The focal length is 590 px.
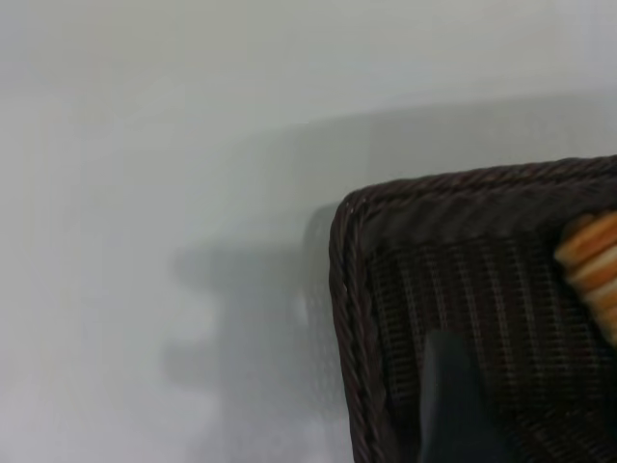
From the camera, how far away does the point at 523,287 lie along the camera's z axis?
1.396ft

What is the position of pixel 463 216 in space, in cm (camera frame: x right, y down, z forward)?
(9.8, -1.5, 39.2)

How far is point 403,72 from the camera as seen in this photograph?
1.476 feet

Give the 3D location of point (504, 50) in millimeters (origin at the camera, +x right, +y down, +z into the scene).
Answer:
(146, -145, 458)

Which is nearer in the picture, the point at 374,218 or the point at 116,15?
the point at 374,218

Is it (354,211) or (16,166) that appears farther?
(16,166)

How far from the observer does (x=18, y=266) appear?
41.1cm

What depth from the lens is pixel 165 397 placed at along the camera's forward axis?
0.411 m

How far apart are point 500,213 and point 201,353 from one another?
0.740 feet

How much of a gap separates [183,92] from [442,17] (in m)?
0.205

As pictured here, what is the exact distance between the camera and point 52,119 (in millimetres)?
423

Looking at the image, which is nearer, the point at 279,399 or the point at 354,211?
the point at 354,211

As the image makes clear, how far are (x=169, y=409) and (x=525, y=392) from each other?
248mm

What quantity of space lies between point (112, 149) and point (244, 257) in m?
0.121

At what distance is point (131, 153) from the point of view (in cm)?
42.6

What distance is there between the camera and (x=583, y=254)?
15.43 inches

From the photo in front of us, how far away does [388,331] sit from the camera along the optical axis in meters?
0.414
